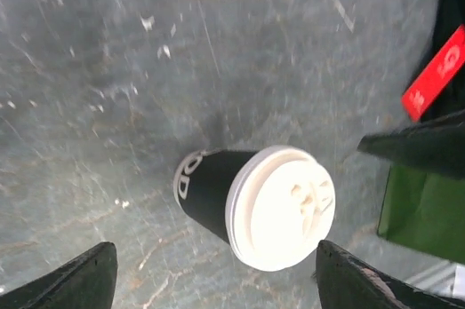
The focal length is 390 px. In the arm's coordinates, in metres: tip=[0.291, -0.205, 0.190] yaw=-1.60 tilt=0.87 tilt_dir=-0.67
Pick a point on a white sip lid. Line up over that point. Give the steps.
White sip lid: pixel (280, 201)
Spot straight below the gripper: (79, 185)
Offset right in the picture ≈ 0.100 m
Offset up in the picture ≈ -0.005 m
Picture right, in the arm's axes = (cos(yaw), sin(yaw)) = (cos(-1.60), sin(-1.60)) = (-0.029, -1.000)
Picture up, in the arm's axes = (-sin(yaw), cos(yaw)) = (1.000, -0.029)
Move = offset right × picture right + offset up × picture up = 0.100 × (-0.029, -1.000) + (-0.005) × (1.000, -0.029) = (-0.008, -0.100) m
Target = tip + move = (0.291, -0.205) + (-0.008, -0.100) = (0.283, -0.305) m
Length of the move = √((-0.008)² + (-0.100)²) = 0.100 m
Lined up to begin with (within 0.02 m)? 0.100 ≥ 0.02, so no
